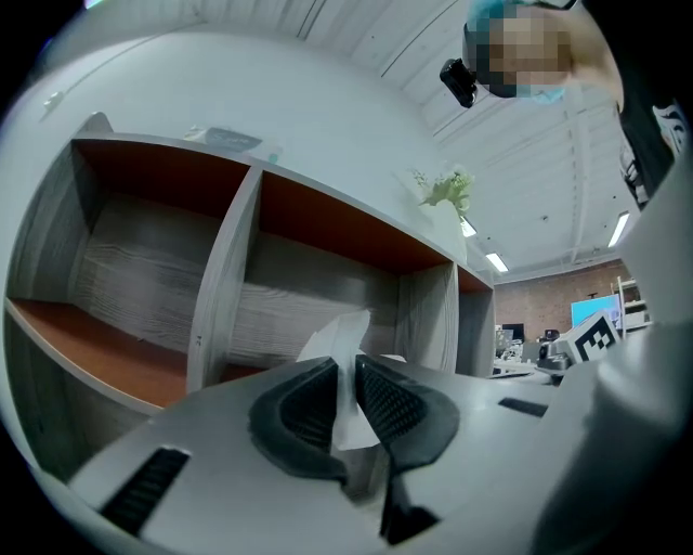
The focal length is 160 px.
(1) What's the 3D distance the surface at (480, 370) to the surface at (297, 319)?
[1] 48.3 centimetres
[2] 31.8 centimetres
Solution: 1
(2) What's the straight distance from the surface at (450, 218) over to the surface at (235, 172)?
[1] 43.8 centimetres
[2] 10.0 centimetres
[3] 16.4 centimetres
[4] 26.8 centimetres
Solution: 1
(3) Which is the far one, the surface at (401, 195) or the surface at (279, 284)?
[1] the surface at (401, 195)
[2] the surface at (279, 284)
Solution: 1
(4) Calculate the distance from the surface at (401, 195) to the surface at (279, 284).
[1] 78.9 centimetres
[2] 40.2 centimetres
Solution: 2
